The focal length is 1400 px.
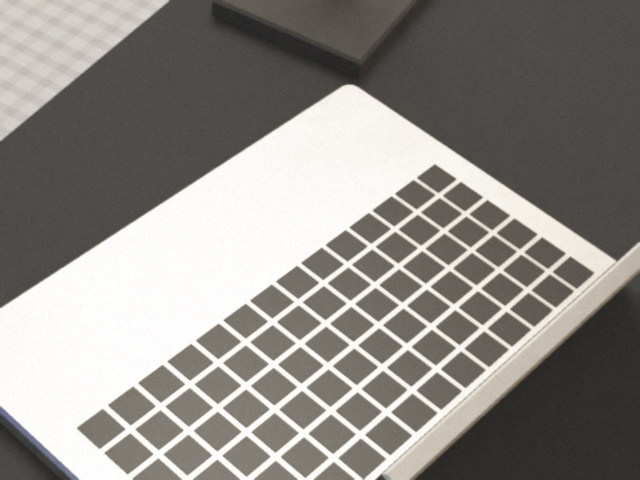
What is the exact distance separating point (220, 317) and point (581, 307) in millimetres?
250

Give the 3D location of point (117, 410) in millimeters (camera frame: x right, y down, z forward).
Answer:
(-95, 80, 653)

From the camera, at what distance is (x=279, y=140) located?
791mm

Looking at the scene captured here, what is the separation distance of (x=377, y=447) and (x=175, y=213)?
177mm

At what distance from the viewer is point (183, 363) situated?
676 millimetres

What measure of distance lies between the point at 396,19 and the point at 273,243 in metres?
0.21

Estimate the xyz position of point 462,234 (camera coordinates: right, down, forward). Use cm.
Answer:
(7.7, -0.3, 75.4)

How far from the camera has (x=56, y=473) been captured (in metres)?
0.64

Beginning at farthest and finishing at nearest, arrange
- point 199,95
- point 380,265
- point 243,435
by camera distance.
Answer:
point 199,95, point 380,265, point 243,435

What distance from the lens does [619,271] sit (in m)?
0.51

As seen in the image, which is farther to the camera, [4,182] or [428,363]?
[4,182]

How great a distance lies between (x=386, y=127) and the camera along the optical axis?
0.81 meters

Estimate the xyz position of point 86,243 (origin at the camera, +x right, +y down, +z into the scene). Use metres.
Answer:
(-0.124, 0.002, 0.740)

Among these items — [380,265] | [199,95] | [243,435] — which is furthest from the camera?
[199,95]

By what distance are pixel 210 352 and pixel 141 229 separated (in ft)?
0.29

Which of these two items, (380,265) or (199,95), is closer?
(380,265)

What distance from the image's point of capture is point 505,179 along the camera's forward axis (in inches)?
31.71

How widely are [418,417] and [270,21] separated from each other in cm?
30.1

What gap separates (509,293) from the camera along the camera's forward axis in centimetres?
72.8

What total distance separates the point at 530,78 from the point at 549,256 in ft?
0.54

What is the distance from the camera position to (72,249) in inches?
28.98

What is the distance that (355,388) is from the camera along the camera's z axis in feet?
2.22

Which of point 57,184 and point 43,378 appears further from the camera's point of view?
point 57,184
